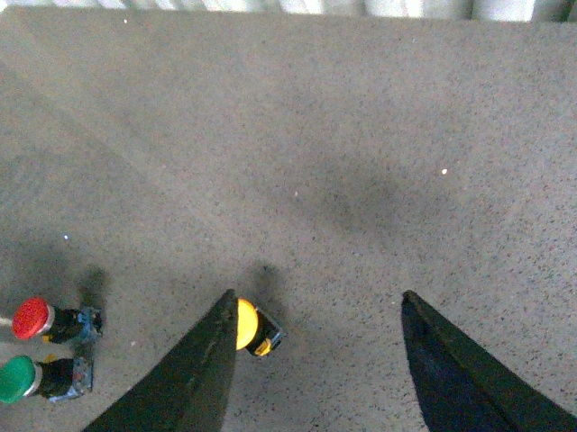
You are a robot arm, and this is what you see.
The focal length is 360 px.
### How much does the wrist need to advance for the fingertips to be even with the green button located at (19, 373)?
approx. 0.127 m

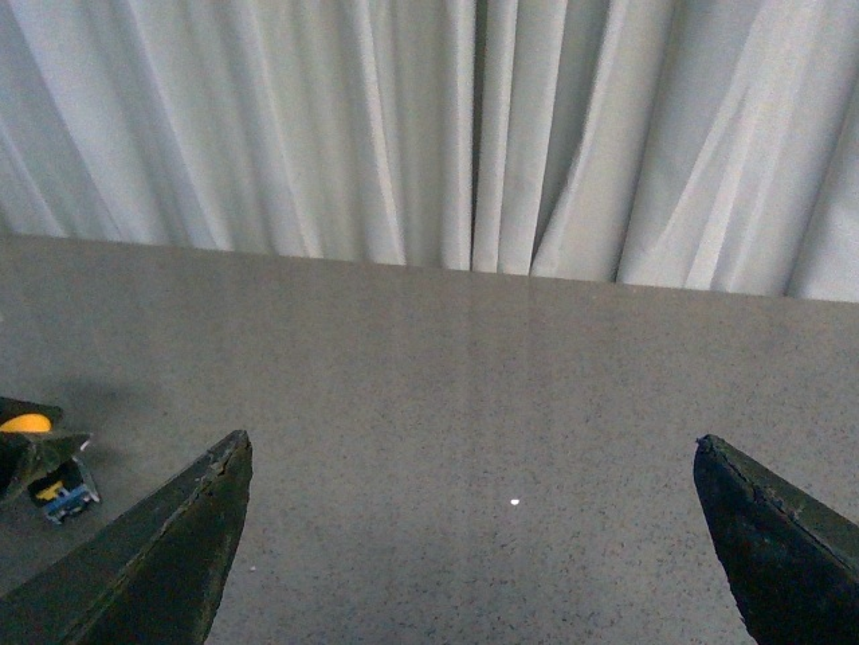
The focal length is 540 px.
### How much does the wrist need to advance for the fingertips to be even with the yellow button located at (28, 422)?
approx. 0.194 m

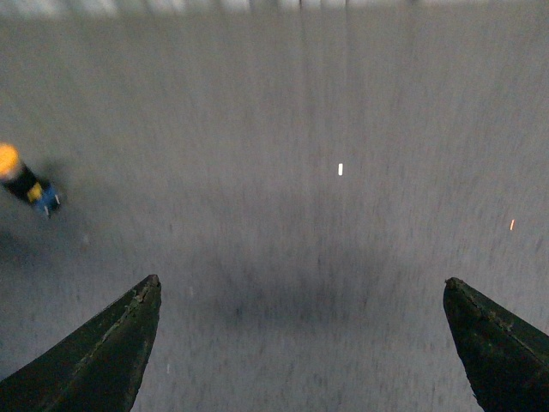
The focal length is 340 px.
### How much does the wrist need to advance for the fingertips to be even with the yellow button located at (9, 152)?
approx. 0.223 m

